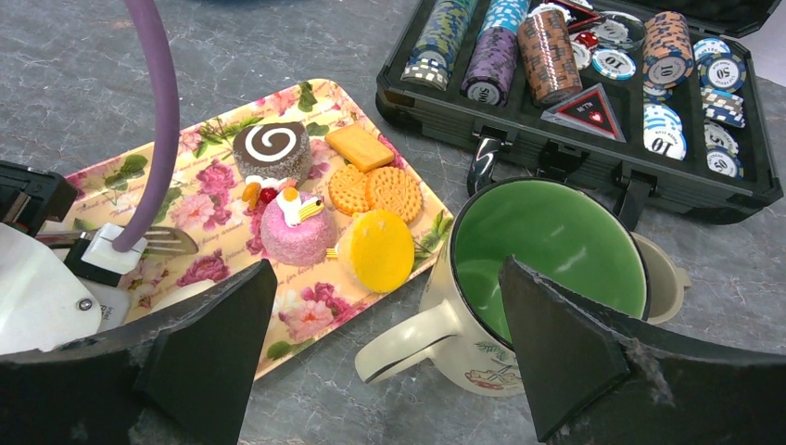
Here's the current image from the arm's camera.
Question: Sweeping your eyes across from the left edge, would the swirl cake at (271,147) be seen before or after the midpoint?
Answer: before

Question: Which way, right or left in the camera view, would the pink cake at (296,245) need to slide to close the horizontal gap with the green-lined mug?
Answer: right

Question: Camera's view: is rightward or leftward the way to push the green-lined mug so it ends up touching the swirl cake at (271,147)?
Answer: leftward

